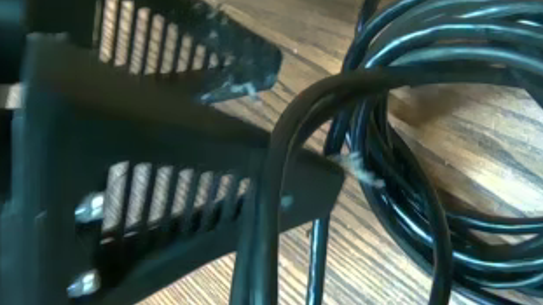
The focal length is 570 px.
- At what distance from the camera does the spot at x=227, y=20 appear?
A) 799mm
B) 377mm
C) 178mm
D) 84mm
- C
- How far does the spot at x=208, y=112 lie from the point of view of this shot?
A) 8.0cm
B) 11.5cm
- B
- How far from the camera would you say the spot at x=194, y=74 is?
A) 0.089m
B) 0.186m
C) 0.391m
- B
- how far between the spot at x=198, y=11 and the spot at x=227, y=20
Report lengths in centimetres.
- 1.0cm
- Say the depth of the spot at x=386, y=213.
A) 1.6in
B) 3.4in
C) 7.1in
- C
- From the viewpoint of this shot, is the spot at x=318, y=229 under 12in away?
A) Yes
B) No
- A
